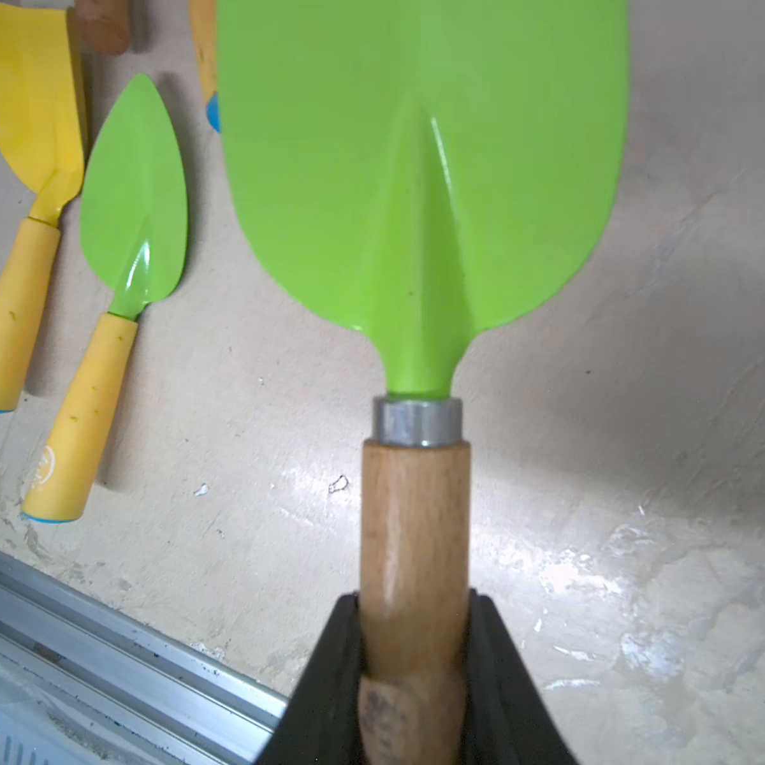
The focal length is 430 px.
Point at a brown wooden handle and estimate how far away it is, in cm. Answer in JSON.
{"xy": [414, 482], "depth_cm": 7.7}
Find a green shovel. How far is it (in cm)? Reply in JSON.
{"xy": [134, 192], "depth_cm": 22.7}
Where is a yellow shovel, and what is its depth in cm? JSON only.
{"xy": [27, 38], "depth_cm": 23.0}
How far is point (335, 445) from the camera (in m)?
0.212
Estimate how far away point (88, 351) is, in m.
0.225
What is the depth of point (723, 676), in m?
0.169
